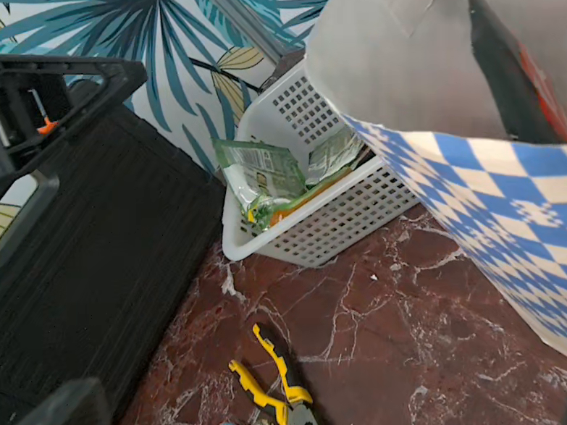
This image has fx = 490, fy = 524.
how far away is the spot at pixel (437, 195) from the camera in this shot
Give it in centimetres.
18.2 centimetres

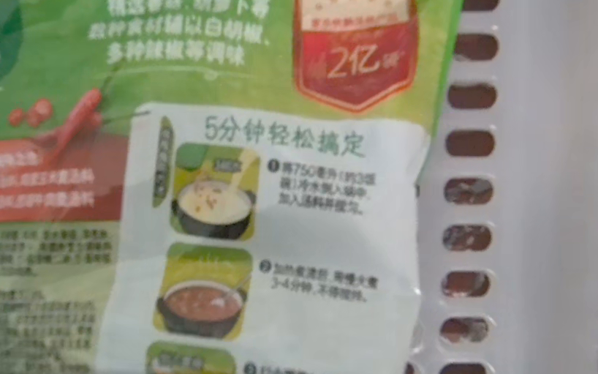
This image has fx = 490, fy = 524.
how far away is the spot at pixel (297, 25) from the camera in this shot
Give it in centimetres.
9.2 centimetres

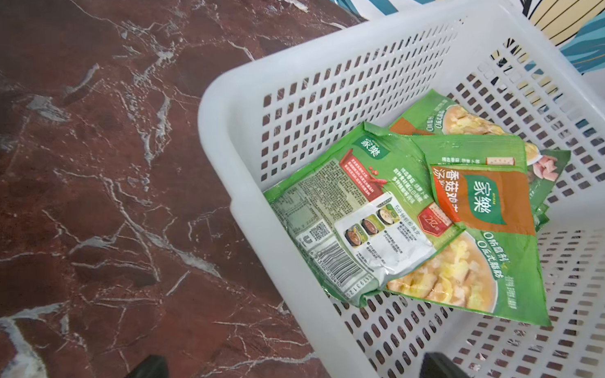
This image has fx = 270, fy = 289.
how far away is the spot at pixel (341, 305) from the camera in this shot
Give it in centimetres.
22.0 centimetres

